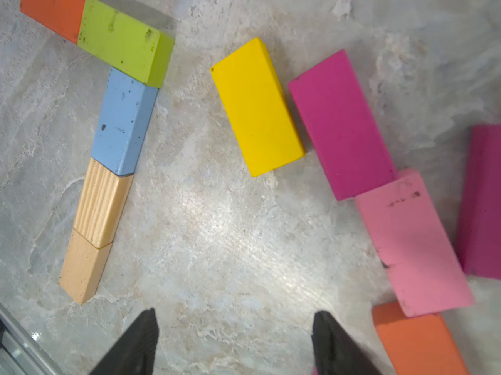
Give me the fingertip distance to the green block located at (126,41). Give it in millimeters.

160

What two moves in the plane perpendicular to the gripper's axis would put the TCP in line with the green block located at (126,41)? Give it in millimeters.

left by 71 / up by 87

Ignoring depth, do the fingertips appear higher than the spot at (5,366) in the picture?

yes

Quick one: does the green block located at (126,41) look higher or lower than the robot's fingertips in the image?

higher

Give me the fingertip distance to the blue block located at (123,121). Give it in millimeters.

136

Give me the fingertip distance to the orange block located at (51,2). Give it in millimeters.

221

